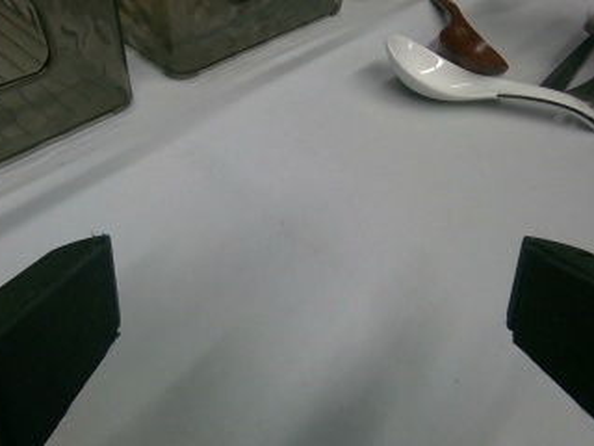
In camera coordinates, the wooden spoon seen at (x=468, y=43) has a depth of 25 centimeters.
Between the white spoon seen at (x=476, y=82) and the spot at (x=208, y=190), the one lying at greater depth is the white spoon seen at (x=476, y=82).
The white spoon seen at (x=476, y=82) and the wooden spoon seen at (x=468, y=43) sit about 4 centimeters from each other.
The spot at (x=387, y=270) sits 16 centimeters from the camera.
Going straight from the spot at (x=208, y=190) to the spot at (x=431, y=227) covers 10 centimeters.
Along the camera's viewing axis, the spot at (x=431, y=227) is 17 centimeters out.
